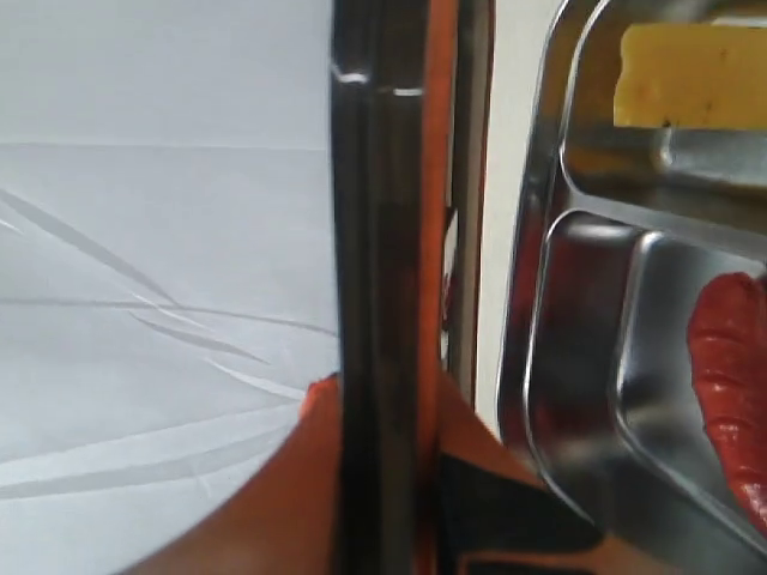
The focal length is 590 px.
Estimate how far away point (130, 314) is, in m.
0.516
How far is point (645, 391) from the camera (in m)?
0.269
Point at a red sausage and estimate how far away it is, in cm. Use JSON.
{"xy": [728, 324], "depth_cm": 21.2}
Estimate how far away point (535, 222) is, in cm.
26.1
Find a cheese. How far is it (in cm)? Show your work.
Location: (690, 74)
Endpoints: (690, 24), (690, 127)
Apparent size = 127 − 24 = 103 px
Physical size ≈ 3.4 cm
Depth = focal length × physical size / apparent size = 590 × 3.4 / 103 = 19.5 cm
